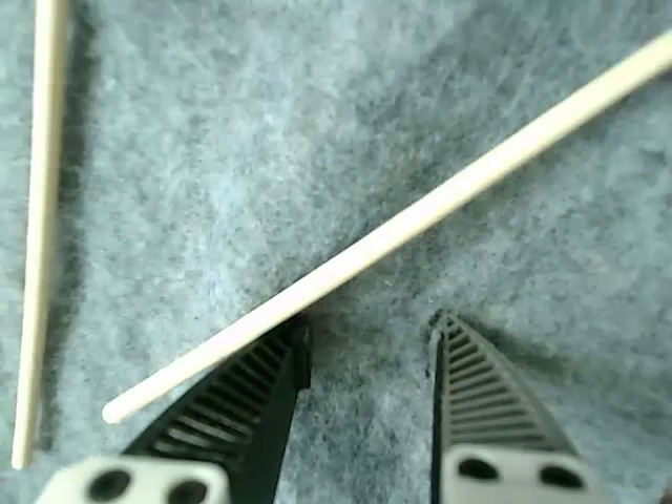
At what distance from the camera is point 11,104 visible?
12.5cm

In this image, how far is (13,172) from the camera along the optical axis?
0.132 meters

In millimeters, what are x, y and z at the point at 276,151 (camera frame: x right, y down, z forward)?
(-15, -26, 121)

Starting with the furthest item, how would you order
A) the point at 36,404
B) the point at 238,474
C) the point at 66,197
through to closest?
1. the point at 36,404
2. the point at 66,197
3. the point at 238,474

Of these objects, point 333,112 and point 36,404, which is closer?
point 333,112

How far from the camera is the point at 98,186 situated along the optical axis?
133 millimetres

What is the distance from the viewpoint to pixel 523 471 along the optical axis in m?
0.073

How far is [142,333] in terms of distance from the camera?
14.9 cm

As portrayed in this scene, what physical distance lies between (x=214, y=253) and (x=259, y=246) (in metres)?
0.014

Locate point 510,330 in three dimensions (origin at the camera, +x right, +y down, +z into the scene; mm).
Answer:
(48, 21, 130)

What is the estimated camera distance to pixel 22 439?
16.4 centimetres

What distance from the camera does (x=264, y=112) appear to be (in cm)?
11.8

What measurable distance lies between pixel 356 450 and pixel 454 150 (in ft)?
0.322

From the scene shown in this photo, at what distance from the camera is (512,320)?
0.129 meters

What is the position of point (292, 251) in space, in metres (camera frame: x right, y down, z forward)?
(-0.012, 0.000, 0.129)

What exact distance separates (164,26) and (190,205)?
44 mm

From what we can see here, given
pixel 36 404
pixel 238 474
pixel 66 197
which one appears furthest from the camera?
pixel 36 404

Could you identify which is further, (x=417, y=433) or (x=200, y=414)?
(x=417, y=433)

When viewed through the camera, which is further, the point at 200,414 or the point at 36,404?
the point at 36,404

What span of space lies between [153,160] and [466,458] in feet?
0.343

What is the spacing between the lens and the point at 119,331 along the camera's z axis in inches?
5.92

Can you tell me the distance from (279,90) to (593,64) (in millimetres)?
71

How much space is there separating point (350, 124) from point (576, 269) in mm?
68
